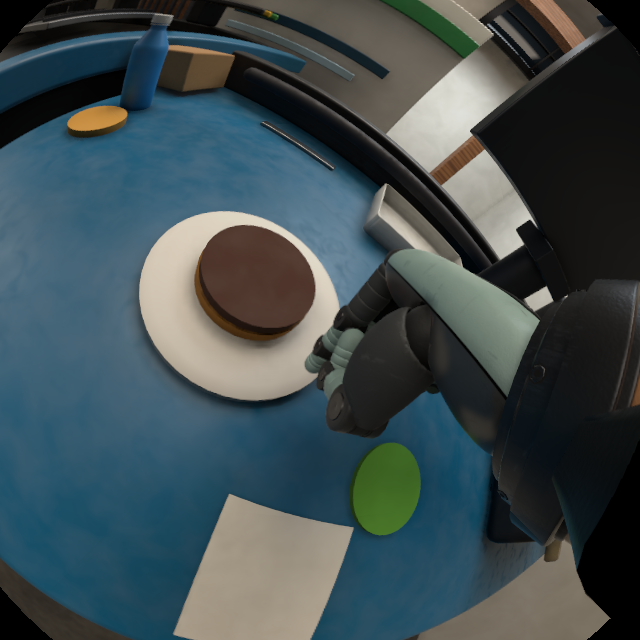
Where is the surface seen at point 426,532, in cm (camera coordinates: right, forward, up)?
(13.9, 22.4, -27.8)

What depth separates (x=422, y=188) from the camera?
50.6 cm

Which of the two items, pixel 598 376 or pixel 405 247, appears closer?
pixel 598 376

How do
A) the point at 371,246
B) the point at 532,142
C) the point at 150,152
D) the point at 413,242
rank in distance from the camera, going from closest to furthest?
the point at 532,142
the point at 150,152
the point at 371,246
the point at 413,242

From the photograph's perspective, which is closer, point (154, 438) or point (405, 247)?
point (154, 438)

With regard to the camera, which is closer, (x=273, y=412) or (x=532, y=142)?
(x=532, y=142)

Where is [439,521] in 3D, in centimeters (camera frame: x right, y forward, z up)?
(16.7, 24.2, -28.1)

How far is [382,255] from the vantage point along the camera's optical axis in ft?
1.389

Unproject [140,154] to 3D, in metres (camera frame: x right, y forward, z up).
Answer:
(-0.246, 0.228, 0.227)

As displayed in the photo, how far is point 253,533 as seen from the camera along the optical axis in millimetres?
143

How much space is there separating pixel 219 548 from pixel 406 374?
194 millimetres

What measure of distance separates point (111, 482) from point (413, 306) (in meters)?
0.218

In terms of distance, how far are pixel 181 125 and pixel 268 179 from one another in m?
0.203

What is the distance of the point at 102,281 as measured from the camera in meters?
0.160

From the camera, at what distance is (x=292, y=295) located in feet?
0.712

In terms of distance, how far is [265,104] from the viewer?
0.478 m

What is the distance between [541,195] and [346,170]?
1.643 feet

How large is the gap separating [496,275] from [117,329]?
32.6 centimetres

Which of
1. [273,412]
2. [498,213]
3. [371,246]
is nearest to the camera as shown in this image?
[273,412]

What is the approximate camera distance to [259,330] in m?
0.192

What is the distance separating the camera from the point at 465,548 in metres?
0.241

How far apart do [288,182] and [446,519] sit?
0.579 m

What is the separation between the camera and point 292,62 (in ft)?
2.717
